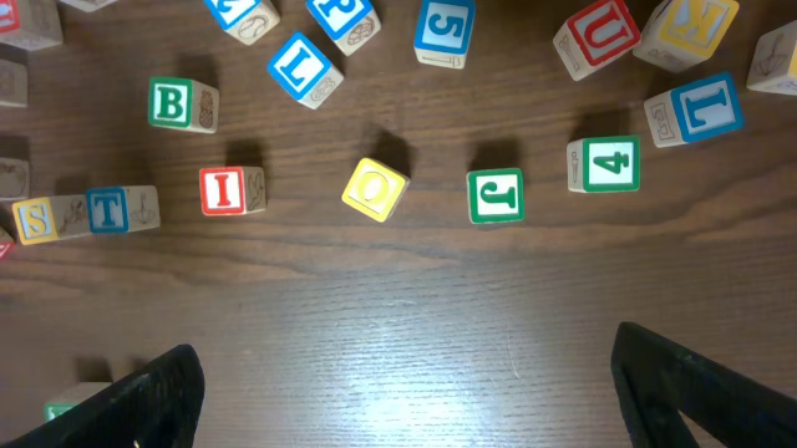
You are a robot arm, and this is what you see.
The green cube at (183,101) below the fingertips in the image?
Nope

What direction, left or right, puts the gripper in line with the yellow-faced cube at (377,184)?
Left

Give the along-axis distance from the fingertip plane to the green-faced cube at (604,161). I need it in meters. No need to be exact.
0.14 meters

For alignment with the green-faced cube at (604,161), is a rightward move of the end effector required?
Yep

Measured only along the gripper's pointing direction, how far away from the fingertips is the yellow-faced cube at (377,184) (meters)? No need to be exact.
0.15 meters

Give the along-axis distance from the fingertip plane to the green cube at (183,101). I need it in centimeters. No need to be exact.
18 centimeters

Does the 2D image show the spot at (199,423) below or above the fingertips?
Below

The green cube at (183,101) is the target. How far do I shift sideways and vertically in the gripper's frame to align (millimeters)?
Left: 132 millimeters; up: 36 millimeters

